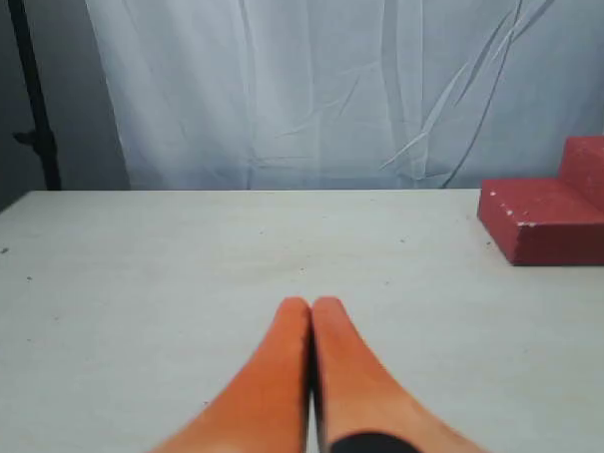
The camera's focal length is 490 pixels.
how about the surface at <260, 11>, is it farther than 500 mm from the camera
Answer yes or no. yes
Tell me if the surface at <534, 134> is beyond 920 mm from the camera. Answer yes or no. no
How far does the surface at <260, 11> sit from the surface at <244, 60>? about 67 mm
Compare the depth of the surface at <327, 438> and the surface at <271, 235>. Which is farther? the surface at <271, 235>
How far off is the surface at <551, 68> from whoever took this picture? about 658 mm
